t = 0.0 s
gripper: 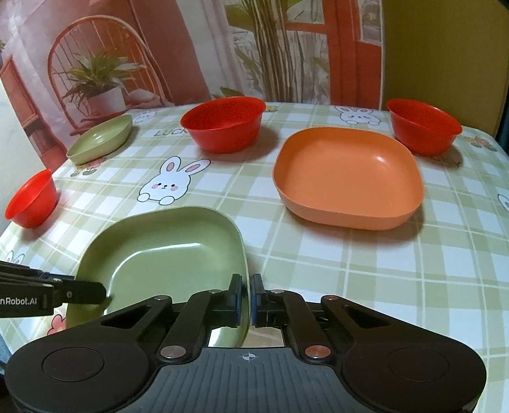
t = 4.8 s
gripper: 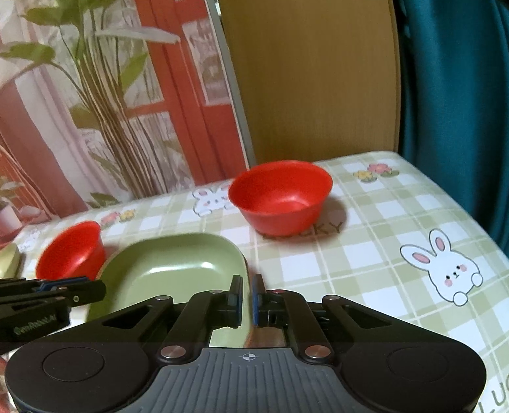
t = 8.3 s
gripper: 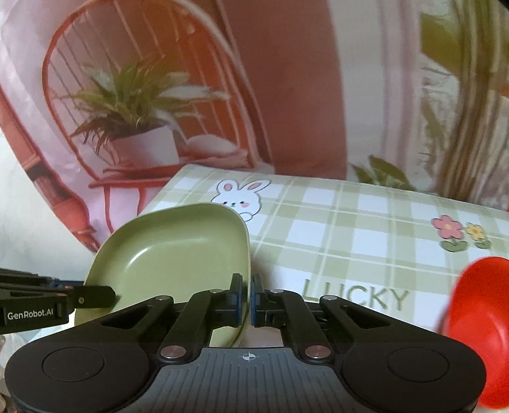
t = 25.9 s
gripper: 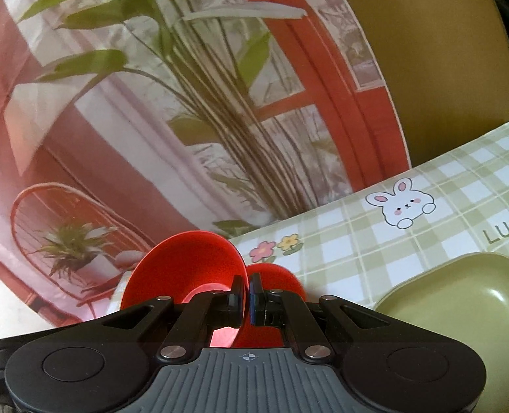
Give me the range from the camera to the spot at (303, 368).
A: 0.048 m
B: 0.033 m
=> A
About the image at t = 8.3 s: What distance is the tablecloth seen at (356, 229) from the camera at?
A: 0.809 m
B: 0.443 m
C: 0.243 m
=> C
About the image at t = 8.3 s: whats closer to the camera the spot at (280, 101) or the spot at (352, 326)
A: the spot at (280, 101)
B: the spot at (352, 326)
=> B
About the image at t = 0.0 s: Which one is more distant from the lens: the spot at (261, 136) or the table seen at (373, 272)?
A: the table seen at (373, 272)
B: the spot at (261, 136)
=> B
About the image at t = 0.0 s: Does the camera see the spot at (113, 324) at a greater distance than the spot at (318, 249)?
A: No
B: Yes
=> A
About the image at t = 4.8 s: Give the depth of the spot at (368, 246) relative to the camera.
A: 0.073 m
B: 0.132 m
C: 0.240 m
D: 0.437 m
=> C
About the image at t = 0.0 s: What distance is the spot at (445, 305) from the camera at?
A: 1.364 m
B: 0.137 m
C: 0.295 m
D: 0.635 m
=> B
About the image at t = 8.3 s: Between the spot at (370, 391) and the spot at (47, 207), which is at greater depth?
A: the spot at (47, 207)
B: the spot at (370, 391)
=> A
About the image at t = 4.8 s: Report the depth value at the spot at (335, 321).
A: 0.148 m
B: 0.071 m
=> B
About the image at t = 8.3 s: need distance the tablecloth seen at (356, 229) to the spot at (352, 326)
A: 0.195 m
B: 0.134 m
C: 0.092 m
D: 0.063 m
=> A
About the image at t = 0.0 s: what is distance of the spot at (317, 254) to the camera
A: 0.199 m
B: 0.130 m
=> A
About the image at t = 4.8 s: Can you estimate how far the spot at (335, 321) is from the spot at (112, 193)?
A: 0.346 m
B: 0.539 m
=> B
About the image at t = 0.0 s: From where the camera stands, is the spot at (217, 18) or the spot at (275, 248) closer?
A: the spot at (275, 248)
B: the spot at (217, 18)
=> A
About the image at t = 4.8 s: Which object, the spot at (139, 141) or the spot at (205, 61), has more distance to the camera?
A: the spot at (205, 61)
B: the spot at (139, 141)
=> B
